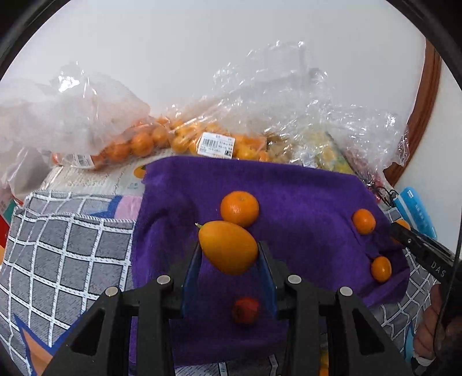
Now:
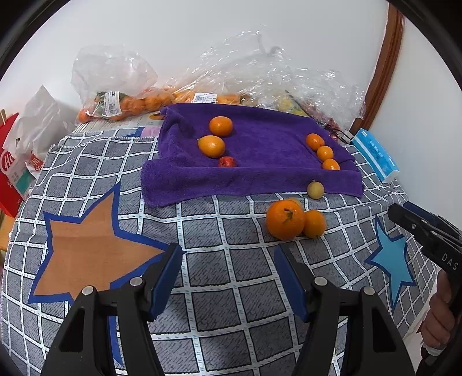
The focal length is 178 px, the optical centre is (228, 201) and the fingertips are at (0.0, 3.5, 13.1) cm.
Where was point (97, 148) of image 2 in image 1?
[57, 234]
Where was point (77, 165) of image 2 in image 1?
[35, 261]
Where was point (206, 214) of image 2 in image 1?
out of view
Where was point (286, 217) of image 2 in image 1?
out of view
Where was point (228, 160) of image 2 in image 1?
[246, 308]
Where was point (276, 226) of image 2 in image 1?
out of view
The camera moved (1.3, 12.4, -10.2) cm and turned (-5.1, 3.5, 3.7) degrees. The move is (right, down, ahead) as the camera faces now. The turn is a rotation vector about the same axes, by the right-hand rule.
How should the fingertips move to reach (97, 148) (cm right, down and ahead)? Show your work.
In image 1: (57, 234)
Lens distortion: too large to triangulate
Estimated depth: about 21.8 cm
Right of the camera: about -20.9 cm
Down from the camera: about -8.4 cm
From the fingertips = (right, down, depth) - fingertips = (-20.9, -8.4, 21.8) - (0.0, 3.5, 13.1) = (-20.9, -11.9, 8.7) cm
Between the fingers? no
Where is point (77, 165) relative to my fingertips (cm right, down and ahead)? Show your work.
In image 1: (35, 261)
Lens distortion: too large to triangulate
Estimated depth: about 18.9 cm
Right of the camera: about -22.5 cm
Down from the camera: about -5.2 cm
From the fingertips = (right, down, depth) - fingertips = (-22.5, -5.2, 18.9) - (0.0, 3.5, 13.1) = (-22.5, -8.7, 5.8) cm
Between the fingers? no
